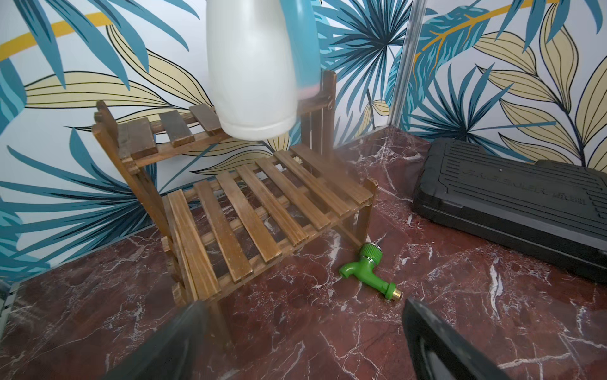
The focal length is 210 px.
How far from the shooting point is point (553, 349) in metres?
0.32

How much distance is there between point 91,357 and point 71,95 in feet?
1.31

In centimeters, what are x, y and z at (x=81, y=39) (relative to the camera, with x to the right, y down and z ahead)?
(-35.4, -22.3, 33.8)

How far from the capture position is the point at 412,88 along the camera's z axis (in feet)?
2.68

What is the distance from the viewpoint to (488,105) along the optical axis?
25.26 inches

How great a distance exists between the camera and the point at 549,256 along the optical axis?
40.1cm

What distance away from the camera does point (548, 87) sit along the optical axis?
0.53m

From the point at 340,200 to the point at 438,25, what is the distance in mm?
709

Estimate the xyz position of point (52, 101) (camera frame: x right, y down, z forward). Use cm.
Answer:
(-41.6, -13.6, 35.1)

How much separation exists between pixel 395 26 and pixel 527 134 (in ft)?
1.62

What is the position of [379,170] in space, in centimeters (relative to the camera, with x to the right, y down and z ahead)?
(23.4, -5.3, 65.5)

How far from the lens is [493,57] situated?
59.4 centimetres

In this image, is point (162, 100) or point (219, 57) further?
point (162, 100)

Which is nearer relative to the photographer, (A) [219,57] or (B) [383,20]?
(A) [219,57]

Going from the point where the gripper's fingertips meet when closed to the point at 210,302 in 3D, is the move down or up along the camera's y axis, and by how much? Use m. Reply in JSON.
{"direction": "down", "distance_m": 0.070}

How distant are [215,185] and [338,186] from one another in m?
0.22

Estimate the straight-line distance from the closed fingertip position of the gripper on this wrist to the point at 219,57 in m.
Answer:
0.18

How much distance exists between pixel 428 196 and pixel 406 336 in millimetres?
442

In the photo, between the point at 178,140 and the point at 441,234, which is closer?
the point at 178,140

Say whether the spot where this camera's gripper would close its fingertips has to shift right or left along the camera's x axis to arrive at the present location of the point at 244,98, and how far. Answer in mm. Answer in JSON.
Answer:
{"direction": "left", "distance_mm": 50}

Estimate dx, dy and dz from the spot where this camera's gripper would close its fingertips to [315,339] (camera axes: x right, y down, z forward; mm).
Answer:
(19, 171, 239)

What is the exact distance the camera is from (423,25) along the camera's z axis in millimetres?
709

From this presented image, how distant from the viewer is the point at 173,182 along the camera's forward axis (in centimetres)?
52.6

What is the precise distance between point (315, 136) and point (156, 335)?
392mm

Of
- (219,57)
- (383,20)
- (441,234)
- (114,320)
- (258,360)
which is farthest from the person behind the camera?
(383,20)

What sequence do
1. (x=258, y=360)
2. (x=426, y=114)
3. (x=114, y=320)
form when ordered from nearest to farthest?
(x=258, y=360) → (x=114, y=320) → (x=426, y=114)

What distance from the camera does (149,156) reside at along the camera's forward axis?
23.3 centimetres
